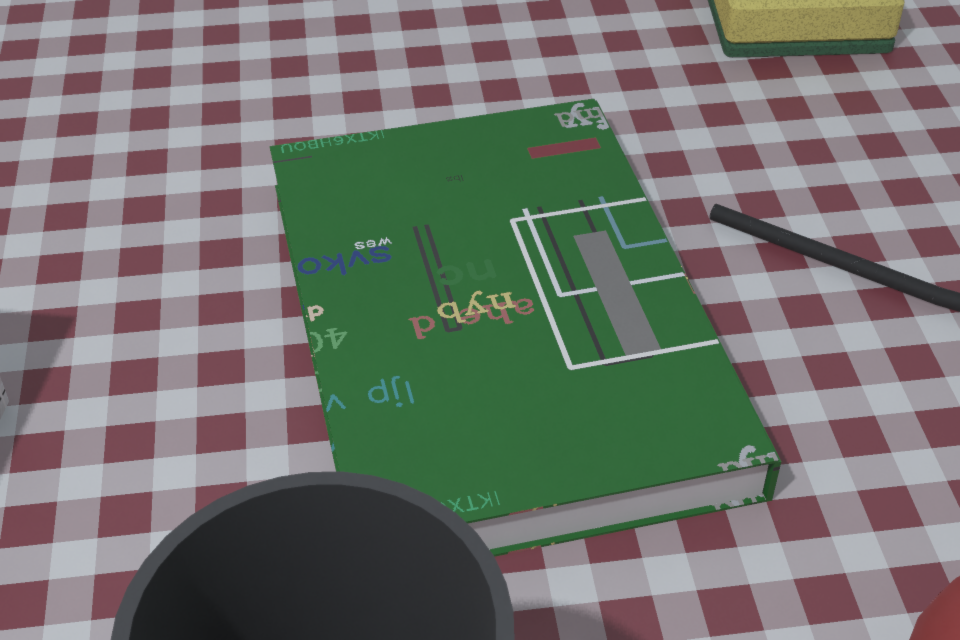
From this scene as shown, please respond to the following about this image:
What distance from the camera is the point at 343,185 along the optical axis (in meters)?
0.457

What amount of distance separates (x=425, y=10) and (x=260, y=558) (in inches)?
13.90

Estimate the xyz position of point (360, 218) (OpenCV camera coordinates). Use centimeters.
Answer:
(-3.9, -3.3, 44.5)

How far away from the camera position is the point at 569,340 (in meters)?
0.405

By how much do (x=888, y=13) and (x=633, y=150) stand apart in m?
0.119

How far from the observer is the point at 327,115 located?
514mm

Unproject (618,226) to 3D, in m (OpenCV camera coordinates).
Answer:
(0.044, -0.030, 0.442)

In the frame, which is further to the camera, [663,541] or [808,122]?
[808,122]

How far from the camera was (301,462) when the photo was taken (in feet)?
1.300

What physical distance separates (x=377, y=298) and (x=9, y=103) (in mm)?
194

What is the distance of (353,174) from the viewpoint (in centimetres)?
46.1

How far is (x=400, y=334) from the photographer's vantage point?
0.407 m

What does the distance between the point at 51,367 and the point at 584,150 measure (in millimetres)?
188

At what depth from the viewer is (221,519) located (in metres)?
0.246

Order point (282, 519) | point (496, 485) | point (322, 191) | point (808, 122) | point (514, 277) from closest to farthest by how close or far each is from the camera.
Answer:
point (282, 519)
point (496, 485)
point (514, 277)
point (322, 191)
point (808, 122)

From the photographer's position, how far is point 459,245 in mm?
435

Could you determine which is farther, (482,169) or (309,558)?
(482,169)
